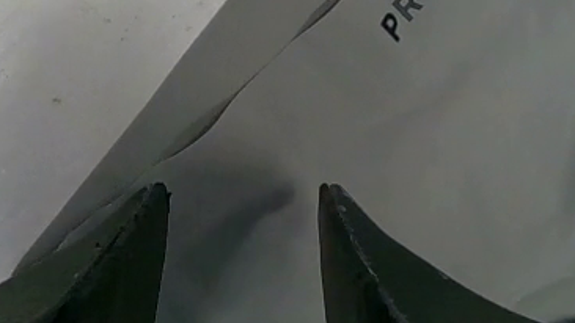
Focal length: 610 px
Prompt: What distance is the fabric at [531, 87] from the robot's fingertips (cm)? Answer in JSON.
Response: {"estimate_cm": 9.8}

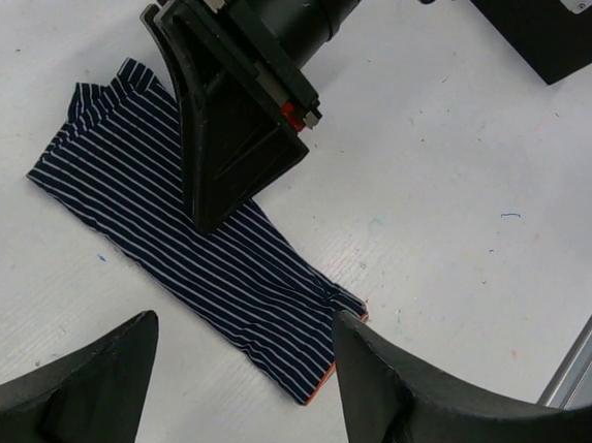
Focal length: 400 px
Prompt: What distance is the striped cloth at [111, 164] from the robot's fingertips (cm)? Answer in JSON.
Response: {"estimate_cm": 18.8}

